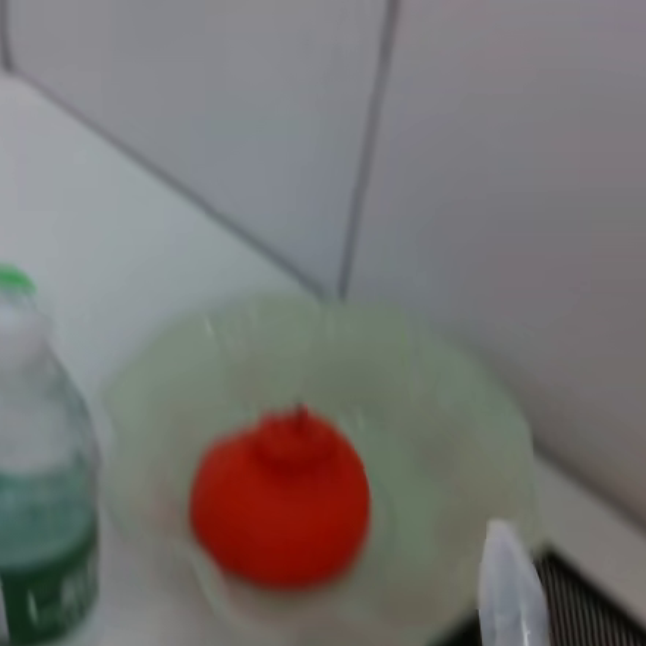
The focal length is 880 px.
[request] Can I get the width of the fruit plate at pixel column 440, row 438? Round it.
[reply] Around 20 cm
